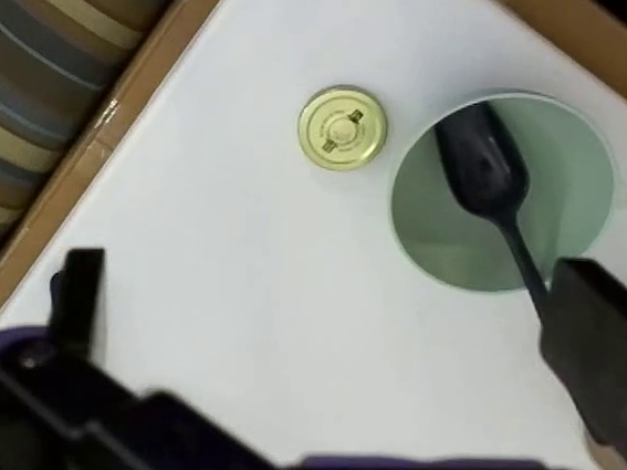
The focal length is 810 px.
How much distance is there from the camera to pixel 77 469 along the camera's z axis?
0.311 feet

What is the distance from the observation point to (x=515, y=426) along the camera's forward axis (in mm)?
763

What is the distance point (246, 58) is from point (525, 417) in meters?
0.40

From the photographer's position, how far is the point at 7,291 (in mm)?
725

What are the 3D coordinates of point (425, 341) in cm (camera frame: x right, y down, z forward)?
(9.2, 9.0, 72.4)

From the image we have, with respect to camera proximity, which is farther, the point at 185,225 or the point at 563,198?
the point at 185,225

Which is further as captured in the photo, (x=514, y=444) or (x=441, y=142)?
(x=514, y=444)

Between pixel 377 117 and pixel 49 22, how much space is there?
0.29 metres

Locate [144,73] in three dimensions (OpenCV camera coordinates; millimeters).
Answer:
(-139, -133, 648)

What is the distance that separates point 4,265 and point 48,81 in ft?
0.59

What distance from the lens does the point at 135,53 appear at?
686mm

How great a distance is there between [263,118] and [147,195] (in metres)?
0.12

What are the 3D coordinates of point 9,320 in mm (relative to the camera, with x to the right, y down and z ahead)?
(-280, 80, 722)

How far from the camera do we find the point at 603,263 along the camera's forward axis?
692mm

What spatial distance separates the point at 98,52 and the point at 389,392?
1.290 ft

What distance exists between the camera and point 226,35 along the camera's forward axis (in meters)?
0.61

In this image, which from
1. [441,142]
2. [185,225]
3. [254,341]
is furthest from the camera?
[254,341]

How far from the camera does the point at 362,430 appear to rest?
766 millimetres

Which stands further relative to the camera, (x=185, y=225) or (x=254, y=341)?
(x=254, y=341)

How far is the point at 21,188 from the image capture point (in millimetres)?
730

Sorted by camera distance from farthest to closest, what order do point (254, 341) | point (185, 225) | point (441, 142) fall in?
1. point (254, 341)
2. point (185, 225)
3. point (441, 142)

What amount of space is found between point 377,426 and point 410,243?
221 mm

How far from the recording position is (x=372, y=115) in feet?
2.06
